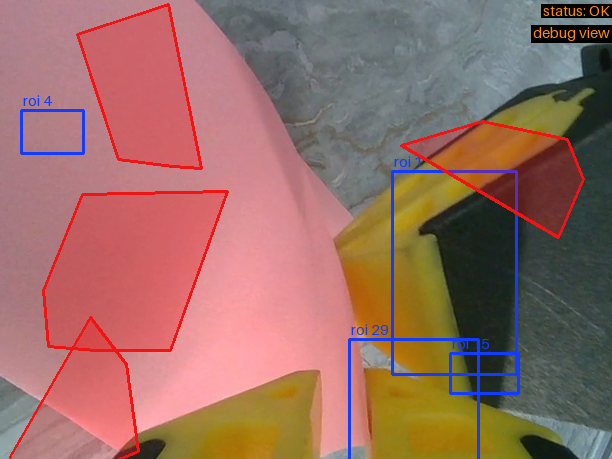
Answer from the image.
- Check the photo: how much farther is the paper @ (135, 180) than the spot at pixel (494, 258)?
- 5.4 centimetres
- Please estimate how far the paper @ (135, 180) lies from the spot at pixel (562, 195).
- 10.4 centimetres
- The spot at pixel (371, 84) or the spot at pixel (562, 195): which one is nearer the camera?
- the spot at pixel (562, 195)
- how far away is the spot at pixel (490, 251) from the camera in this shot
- 7.0 centimetres
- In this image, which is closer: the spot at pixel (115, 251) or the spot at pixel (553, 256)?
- the spot at pixel (553, 256)
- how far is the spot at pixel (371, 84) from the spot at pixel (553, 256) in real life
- 11.3 centimetres
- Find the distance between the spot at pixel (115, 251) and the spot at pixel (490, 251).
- 9.5 centimetres
